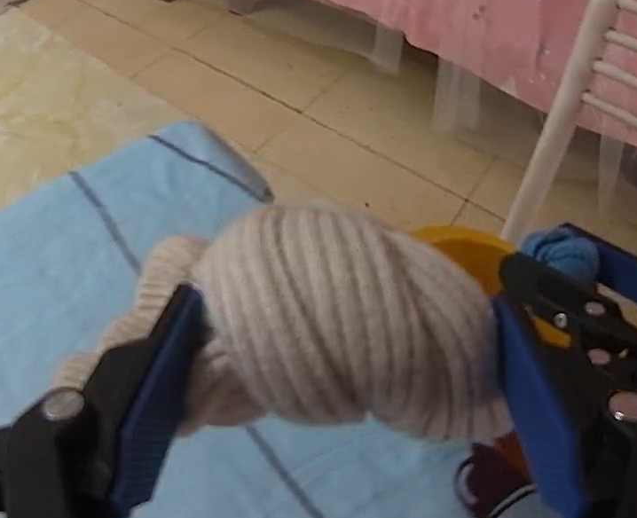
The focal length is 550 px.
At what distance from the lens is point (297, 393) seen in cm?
9.5

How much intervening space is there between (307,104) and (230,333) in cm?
143.3

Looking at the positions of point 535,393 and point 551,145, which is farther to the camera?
point 551,145

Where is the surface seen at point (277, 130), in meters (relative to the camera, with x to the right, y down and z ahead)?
(-0.109, -0.333, 1.400)

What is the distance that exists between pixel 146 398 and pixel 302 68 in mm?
1567

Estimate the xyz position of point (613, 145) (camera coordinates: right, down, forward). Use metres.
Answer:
(0.680, -0.243, 1.111)

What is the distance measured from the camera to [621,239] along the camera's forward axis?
122.4 centimetres

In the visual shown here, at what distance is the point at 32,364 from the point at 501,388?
0.23 meters

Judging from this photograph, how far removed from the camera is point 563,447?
0.228 ft

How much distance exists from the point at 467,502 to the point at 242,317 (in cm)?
17.2

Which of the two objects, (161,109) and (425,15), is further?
(161,109)

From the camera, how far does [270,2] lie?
166.2cm

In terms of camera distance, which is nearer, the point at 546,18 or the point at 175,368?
the point at 175,368

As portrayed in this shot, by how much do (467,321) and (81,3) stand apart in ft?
6.93

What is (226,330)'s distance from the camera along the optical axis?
0.09 metres

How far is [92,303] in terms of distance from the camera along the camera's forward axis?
264 mm

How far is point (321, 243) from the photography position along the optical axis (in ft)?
0.33

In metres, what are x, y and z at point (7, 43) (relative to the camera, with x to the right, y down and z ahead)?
(-1.123, -0.713, 1.607)

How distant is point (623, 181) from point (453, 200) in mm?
463

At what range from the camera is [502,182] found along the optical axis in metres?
1.32

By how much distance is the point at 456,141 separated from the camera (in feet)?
4.57

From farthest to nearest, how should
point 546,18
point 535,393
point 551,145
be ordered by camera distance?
point 546,18
point 551,145
point 535,393

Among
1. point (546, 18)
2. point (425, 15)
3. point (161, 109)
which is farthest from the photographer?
point (161, 109)
